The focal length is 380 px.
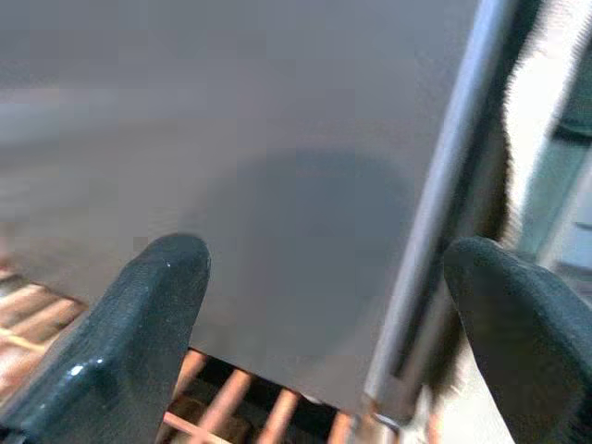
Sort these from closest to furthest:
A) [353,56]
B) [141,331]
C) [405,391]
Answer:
[141,331]
[353,56]
[405,391]

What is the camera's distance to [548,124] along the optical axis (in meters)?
0.18

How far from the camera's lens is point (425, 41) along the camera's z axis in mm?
189

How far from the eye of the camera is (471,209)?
20.5 centimetres

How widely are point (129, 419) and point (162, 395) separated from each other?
0.01m

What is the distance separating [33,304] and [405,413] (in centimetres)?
36.8

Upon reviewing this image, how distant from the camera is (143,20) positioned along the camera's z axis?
23.8 centimetres

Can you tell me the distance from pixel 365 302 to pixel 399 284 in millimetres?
28

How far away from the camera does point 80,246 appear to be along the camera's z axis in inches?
13.65

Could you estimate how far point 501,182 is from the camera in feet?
0.62

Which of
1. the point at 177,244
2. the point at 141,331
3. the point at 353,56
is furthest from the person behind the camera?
the point at 353,56

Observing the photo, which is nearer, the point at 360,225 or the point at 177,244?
the point at 177,244

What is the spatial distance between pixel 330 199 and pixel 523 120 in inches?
4.38

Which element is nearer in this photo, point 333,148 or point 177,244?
point 177,244

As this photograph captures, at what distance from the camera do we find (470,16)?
0.18m

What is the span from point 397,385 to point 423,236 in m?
0.12

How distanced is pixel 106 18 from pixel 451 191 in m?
0.25

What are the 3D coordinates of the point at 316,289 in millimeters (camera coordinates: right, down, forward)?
(14, 47, 268)

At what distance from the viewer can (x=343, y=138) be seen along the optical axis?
22.1 cm

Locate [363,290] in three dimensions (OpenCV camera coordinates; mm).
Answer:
(45, 46, 255)

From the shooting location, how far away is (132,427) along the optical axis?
6.2 cm

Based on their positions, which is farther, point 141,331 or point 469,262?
point 469,262

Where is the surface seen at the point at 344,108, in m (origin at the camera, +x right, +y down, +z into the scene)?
(0.027, -0.066, 0.214)
